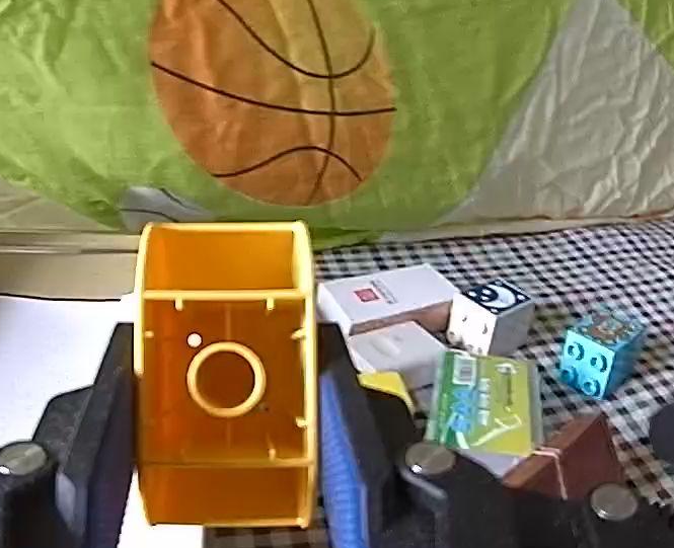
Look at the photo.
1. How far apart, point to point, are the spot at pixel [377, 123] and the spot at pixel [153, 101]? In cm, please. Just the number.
14.0
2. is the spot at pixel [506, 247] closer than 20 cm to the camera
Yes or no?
no
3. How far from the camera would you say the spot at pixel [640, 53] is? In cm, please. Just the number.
44.0
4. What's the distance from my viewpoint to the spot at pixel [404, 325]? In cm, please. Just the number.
33.1
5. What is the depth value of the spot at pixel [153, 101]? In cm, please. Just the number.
32.4
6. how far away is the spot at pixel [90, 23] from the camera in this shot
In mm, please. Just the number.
294
